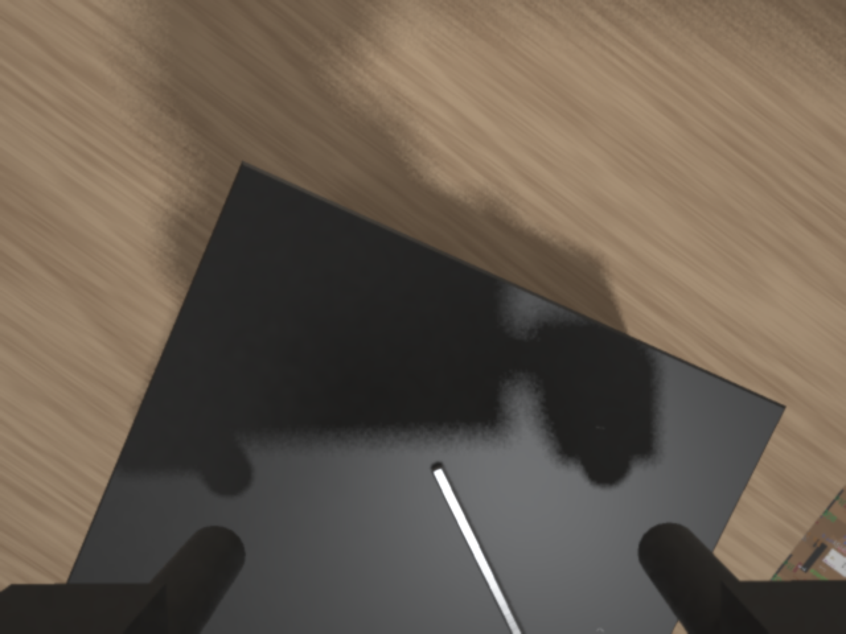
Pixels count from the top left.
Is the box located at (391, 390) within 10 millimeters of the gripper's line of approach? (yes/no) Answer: no
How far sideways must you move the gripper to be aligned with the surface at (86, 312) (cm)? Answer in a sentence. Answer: To be in line with the surface at (86, 312), the fingertips should slide 13.4 centimeters left.
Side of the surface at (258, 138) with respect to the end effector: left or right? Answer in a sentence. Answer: The surface at (258, 138) lies to the gripper's left.
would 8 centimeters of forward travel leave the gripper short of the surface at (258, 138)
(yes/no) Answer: yes
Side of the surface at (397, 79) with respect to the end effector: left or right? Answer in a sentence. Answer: Relative to my fingers, the surface at (397, 79) is on my left.
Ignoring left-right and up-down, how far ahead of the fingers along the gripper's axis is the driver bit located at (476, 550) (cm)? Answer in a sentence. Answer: The along-axis distance from the fingertips to the driver bit located at (476, 550) works out to 2.1 centimeters.
